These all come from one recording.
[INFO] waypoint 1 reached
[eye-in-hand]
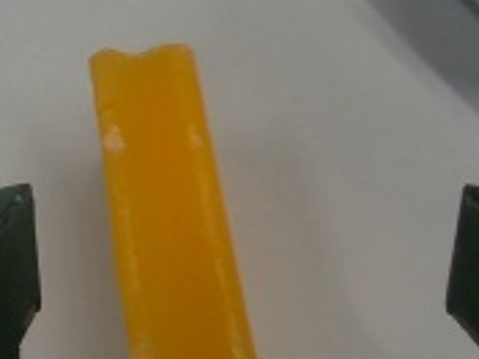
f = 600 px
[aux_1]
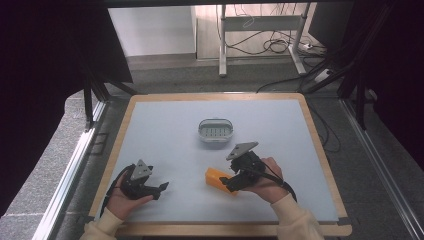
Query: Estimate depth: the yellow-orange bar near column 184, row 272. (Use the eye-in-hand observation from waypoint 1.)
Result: 145 millimeters.
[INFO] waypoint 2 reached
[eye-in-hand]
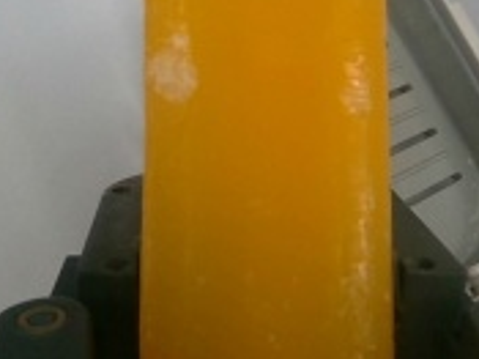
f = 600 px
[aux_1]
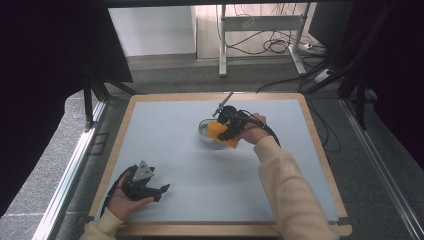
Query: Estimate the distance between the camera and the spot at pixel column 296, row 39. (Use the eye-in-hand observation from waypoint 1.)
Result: 245 millimeters.
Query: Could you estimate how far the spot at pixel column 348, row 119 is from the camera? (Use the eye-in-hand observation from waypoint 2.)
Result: 71 millimeters.
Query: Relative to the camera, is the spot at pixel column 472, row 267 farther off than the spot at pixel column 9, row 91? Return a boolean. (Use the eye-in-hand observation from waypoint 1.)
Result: False
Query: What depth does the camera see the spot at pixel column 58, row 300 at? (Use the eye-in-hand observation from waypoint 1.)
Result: 196 millimeters.
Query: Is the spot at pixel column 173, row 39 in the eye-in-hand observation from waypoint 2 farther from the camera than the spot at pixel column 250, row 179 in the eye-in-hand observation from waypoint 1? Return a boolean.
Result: False
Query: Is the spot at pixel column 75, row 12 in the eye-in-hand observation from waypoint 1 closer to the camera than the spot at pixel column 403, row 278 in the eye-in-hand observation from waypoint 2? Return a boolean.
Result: False
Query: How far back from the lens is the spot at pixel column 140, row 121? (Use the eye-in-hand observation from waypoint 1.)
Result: 156 millimeters.
